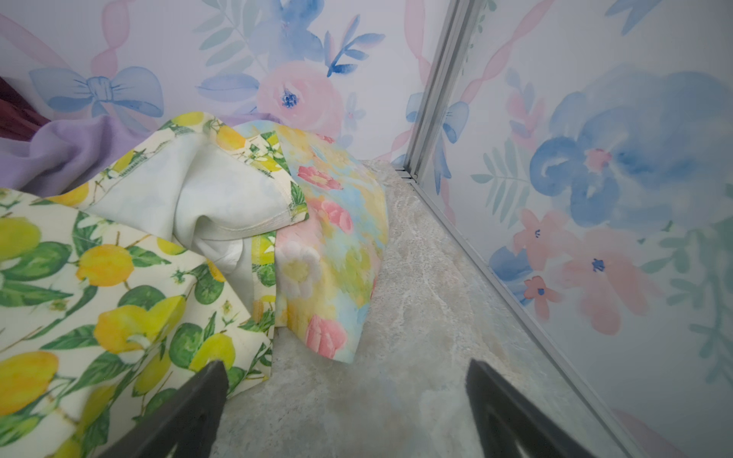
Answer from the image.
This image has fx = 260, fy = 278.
**Is the claw left of the floral cloth at (329, 250)? Answer in JSON.**
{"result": false}

**Which sideways direction should the gripper take to line up with the lilac cloth at (72, 148)? Answer in JSON.**
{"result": "left"}

**In the picture, does the path from the floral cloth at (329, 250) to the lilac cloth at (72, 148) go down or up? Answer in JSON.**
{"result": "up"}

